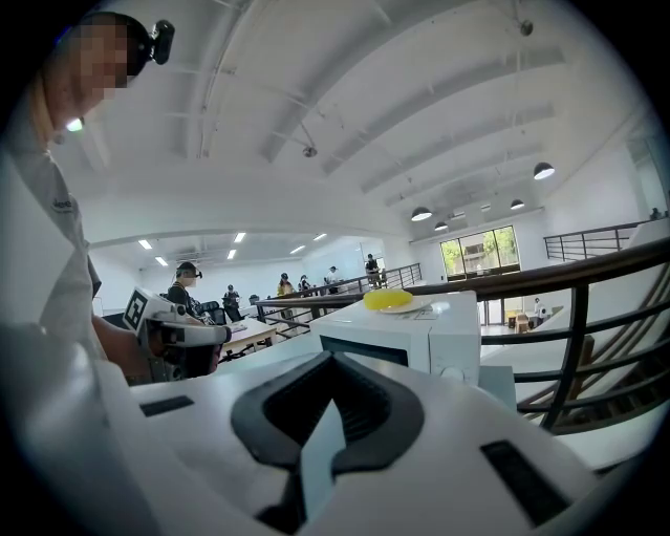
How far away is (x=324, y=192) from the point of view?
3604 millimetres

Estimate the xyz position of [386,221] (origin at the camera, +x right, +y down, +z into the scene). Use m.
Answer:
(1.798, -1.622, 5.305)

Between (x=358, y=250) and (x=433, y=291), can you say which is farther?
(x=358, y=250)

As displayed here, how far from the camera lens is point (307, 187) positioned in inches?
129.27

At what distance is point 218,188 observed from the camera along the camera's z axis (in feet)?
6.755

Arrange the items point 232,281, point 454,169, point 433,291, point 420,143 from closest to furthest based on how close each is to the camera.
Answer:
point 433,291, point 420,143, point 454,169, point 232,281

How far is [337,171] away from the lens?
3.644 metres

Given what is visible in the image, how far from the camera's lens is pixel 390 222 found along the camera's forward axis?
5.508 m

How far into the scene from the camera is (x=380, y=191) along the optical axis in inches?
186.49

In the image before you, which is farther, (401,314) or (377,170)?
(377,170)

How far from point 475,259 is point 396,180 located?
4.802 metres

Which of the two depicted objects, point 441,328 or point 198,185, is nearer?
point 441,328

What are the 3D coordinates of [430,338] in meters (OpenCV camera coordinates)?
(0.157, 0.115, 0.224)

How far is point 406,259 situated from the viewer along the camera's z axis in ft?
20.455

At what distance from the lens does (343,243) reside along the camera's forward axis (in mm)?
5861

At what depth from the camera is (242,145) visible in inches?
80.93

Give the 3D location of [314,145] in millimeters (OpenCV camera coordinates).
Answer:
(-295, -1737, 1918)

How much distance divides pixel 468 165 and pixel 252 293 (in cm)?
868.9

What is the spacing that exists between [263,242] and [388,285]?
4.915 metres

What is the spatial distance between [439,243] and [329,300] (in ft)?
23.237

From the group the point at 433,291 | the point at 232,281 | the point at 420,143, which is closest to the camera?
the point at 433,291

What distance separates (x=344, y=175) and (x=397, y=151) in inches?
57.96

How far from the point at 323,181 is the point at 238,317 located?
133.77 inches
